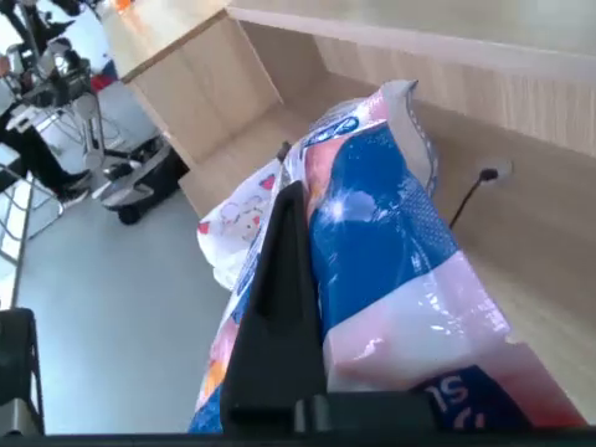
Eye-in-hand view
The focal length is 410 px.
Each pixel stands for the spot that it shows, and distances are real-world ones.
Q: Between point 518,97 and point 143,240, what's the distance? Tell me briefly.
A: The Euclidean distance from point 518,97 to point 143,240 measures 2.096 m.
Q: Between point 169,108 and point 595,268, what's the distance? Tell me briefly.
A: The Euclidean distance from point 169,108 to point 595,268 measures 0.838 m.
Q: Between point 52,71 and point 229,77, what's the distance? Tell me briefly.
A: The Euclidean distance from point 52,71 to point 229,77 measures 1.632 m.
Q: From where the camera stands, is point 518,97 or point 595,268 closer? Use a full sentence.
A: Of point 518,97 and point 595,268, the lower depth value goes to point 595,268.
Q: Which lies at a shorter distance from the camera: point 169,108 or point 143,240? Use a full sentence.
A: Looking at point 169,108 and point 143,240, the camera sits closer to point 169,108.
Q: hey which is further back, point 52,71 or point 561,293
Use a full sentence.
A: Comparing point 52,71 with point 561,293, the object at greater depth is point 52,71.
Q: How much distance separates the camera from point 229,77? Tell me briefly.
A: The photo places point 229,77 at a depth of 0.931 m.
